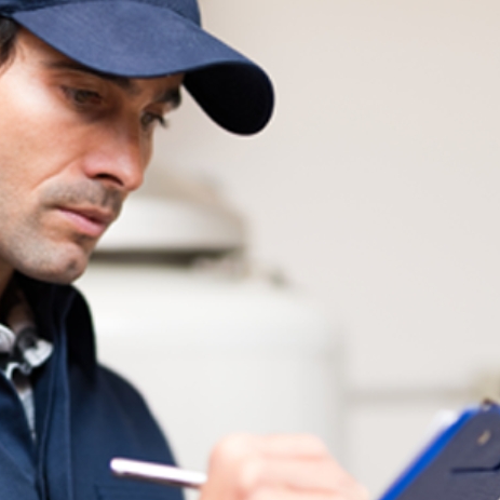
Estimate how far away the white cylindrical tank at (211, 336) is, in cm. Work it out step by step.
Edges: (125, 202), (340, 453)
Actual span ≈ 25.1 cm
Apparent span = √((340 − 125)² + (453 − 202)²) = 330 px
Focal length ≈ 2300 px
Distance = focal length × actual span / apparent span = 2300 × 25.1 / 330 = 174.9 cm
